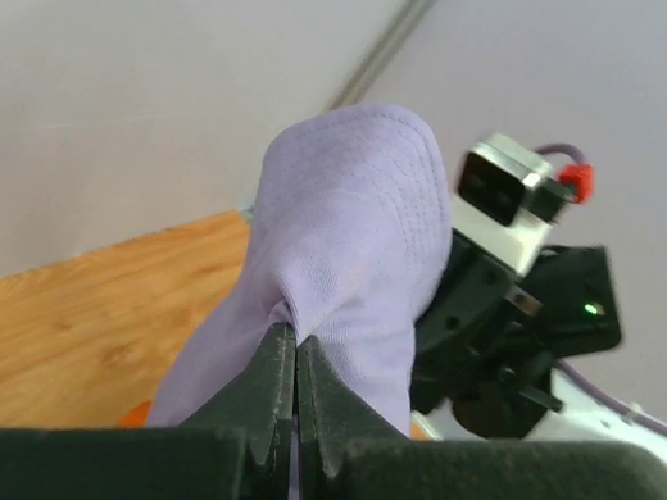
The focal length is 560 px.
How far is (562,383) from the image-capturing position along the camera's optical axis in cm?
42.7

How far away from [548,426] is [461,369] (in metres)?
0.128

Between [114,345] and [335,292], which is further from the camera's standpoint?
[114,345]

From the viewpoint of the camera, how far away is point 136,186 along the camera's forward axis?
27.12 inches

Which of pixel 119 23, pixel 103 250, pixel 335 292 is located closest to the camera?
pixel 335 292

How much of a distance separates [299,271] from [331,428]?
7.5cm

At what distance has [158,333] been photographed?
2.330 ft

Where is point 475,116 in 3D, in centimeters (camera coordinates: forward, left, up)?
(83.3, -20.6, 19.6)

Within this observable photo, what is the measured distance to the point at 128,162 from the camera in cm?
63.3

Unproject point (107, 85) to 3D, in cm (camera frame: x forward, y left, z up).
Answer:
(51.2, 21.3, 15.5)

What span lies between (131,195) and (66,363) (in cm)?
22.3

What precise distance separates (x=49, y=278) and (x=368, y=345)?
624mm

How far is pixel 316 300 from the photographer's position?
146 millimetres

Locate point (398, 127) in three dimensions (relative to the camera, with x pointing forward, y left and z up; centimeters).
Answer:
(20.0, -2.3, 4.3)

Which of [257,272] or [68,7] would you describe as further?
[68,7]

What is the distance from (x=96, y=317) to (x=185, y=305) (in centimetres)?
13.1

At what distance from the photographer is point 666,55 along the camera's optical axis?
690 millimetres

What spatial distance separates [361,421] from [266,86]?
68.6 cm

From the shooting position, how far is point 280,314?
14.4cm

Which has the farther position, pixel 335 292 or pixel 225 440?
pixel 335 292

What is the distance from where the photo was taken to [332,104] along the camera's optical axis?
2.973 feet

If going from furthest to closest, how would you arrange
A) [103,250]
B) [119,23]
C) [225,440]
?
[103,250], [119,23], [225,440]

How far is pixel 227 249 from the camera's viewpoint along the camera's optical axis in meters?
0.898
